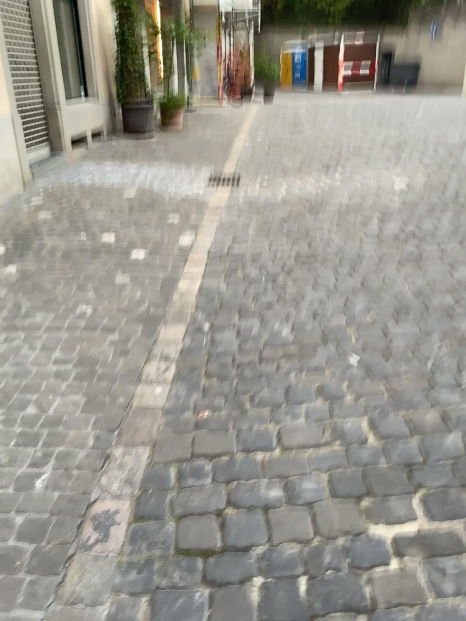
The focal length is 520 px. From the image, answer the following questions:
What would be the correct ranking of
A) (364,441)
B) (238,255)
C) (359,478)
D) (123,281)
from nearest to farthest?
(359,478) → (364,441) → (123,281) → (238,255)

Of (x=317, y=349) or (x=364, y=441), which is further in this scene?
(x=317, y=349)

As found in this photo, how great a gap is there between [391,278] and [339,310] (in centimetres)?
52

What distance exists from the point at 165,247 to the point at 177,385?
68.8 inches

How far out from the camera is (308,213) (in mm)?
4469

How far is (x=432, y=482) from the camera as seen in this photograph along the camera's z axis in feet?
5.81

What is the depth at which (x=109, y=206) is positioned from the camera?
4.77 metres

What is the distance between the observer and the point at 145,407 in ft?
7.40

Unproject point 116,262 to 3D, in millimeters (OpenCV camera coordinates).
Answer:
(-825, -328, 3641)

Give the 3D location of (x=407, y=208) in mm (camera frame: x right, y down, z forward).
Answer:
(1477, -851, 4406)

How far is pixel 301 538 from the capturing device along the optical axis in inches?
63.8

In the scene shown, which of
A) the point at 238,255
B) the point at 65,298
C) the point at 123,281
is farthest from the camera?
the point at 238,255

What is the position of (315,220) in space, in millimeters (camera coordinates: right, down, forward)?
(674, -727, 4285)

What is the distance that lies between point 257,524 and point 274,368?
88 cm

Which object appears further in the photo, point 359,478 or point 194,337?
point 194,337

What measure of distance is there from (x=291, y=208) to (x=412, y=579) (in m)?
3.56

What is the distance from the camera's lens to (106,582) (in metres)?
1.53

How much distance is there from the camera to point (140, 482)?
1.88 metres

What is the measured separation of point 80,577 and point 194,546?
35 centimetres

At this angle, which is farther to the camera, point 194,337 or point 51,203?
point 51,203

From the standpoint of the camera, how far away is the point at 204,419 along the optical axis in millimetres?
2172

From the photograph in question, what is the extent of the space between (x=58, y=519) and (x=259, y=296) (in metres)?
1.75

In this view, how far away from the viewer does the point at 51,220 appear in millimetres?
4426
